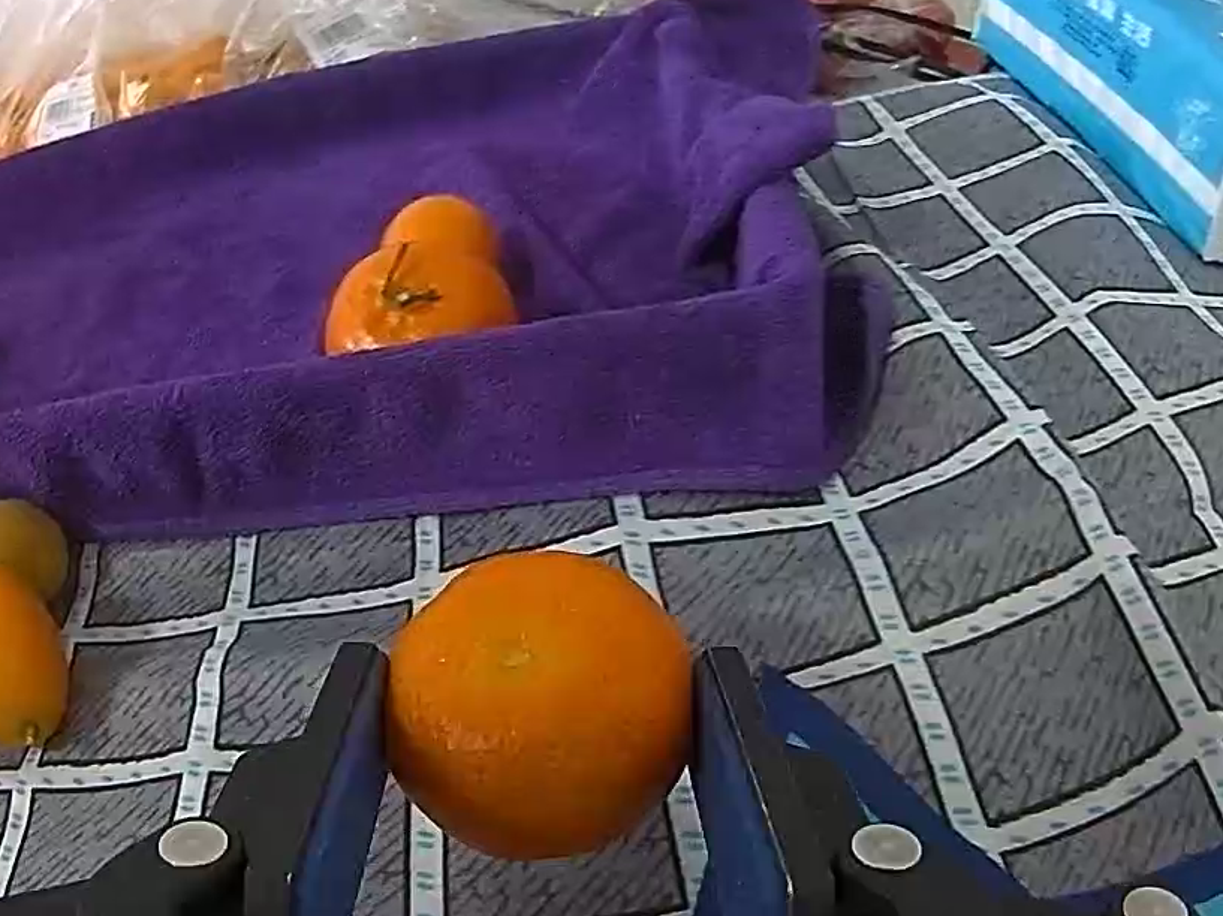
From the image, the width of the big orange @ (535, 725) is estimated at 3.7 centimeters.
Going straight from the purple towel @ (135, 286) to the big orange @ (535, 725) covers 24.9 centimeters.
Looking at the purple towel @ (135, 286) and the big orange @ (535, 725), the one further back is the purple towel.
